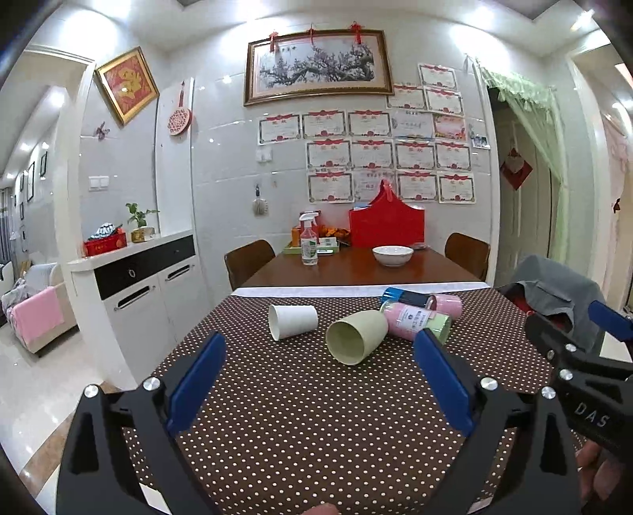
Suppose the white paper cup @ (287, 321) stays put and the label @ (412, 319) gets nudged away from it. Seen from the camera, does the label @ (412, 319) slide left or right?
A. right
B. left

A.

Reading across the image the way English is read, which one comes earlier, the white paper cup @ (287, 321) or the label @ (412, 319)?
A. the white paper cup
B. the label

A.

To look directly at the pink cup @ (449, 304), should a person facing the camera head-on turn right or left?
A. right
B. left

B.

